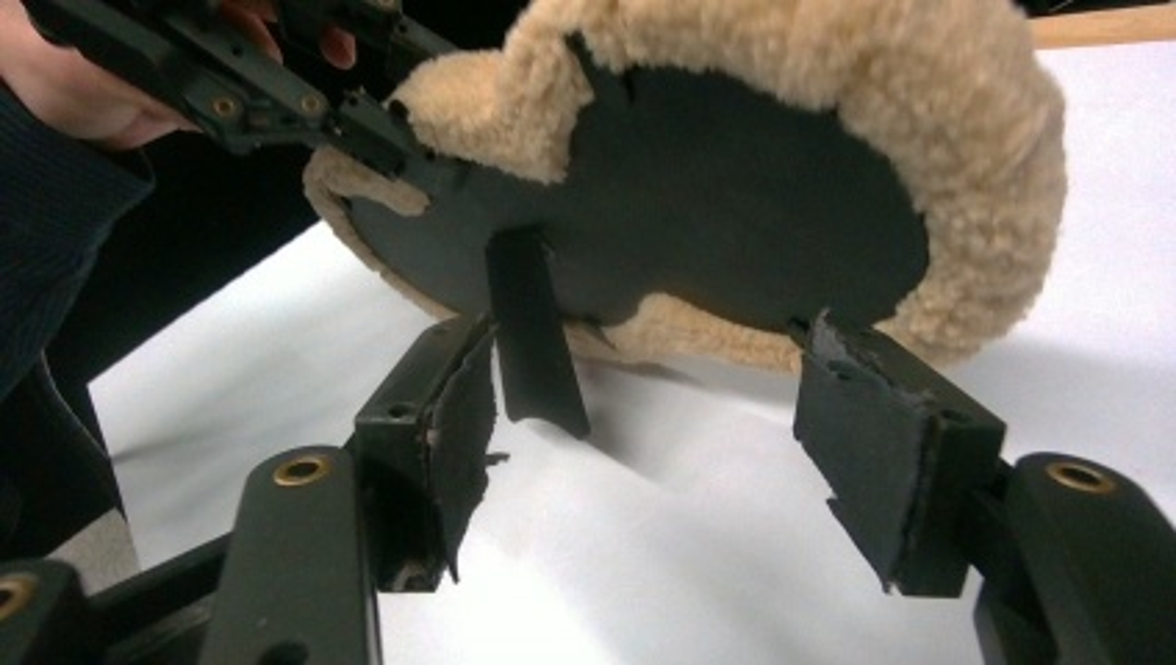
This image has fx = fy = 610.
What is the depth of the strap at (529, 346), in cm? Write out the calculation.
Physical size ≈ 7.1 cm
Opposite edges: (501, 230), (547, 418)
Apparent size = √((547 − 501)² + (418 − 230)²) = 194 px
Depth = focal length × physical size ÷ apparent size = 610 × 7.1 ÷ 194 = 22.3 cm
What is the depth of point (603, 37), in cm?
12.0
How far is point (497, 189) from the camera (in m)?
0.19
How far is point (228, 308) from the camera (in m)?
0.51
